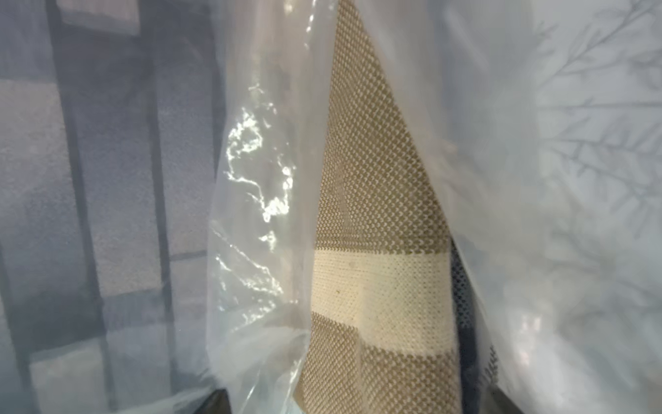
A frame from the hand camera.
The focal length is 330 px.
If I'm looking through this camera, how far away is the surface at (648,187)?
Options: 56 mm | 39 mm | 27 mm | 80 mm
80 mm

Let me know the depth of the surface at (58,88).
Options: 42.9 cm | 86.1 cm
42.9 cm

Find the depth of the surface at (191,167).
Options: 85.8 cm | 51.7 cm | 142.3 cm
51.7 cm

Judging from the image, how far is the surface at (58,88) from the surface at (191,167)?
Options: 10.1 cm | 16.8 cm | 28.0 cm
16.8 cm

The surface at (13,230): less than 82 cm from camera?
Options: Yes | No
Yes

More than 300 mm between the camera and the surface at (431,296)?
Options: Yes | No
No

